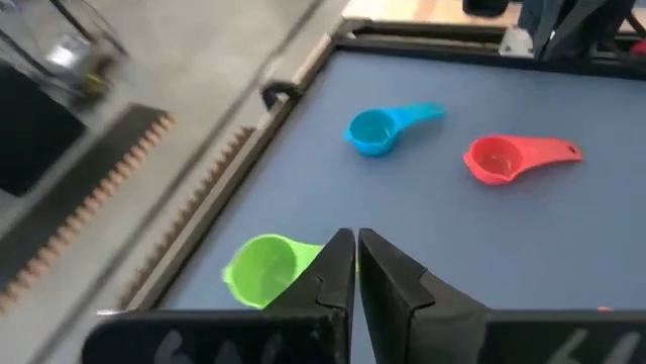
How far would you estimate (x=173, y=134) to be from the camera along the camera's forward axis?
1895mm

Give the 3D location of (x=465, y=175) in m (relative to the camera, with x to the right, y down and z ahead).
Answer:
(0.167, -0.011, 0.389)

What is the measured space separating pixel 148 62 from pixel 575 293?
9.424 ft

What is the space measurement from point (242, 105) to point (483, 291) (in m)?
1.781

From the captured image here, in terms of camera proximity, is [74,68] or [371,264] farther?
[74,68]

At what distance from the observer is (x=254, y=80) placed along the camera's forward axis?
1.990 meters

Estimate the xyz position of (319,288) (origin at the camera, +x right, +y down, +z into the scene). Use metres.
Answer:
(-0.001, 0.021, 0.065)

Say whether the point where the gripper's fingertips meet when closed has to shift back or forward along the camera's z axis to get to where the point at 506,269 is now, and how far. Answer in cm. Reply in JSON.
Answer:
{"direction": "forward", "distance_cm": 21.3}

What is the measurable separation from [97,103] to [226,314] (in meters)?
2.865

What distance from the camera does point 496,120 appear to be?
41.7cm

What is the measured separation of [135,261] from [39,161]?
101.0 centimetres

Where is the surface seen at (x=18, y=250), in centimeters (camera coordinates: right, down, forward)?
(-165.1, 35.0, 173.9)

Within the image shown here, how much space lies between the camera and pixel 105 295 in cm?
143.8

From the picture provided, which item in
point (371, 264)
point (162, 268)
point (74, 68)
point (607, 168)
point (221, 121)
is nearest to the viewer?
point (371, 264)

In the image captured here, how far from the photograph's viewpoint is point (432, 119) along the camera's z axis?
44.5 centimetres

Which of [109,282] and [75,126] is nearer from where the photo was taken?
[109,282]

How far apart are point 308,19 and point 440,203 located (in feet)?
7.038

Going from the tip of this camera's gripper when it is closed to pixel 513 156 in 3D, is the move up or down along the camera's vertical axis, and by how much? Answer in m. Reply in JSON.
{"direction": "up", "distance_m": 0.051}

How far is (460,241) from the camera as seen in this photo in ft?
1.146

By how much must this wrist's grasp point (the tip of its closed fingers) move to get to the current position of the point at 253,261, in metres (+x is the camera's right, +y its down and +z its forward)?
(-0.091, 0.066, 0.256)

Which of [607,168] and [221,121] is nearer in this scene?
[607,168]

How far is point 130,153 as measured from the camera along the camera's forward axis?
190.6 centimetres

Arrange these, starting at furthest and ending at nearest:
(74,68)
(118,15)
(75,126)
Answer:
(118,15) → (74,68) → (75,126)

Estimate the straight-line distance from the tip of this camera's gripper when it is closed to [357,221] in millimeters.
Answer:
286

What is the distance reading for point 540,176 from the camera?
0.364 m

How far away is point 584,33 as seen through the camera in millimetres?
397

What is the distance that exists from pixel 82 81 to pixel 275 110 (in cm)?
242.1
